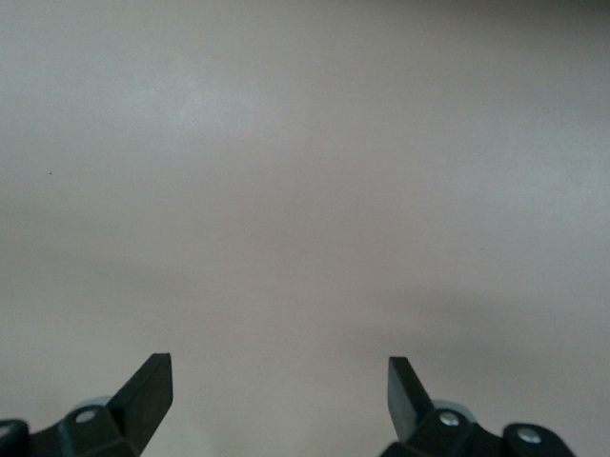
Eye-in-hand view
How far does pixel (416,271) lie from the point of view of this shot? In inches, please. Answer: about 22 in
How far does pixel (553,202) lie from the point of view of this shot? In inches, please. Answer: about 21 in
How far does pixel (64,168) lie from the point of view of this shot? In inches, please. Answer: about 22 in
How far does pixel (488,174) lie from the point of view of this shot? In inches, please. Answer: about 21 in
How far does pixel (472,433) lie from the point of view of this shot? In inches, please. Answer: about 4 in
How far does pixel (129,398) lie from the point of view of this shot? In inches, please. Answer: about 5 in
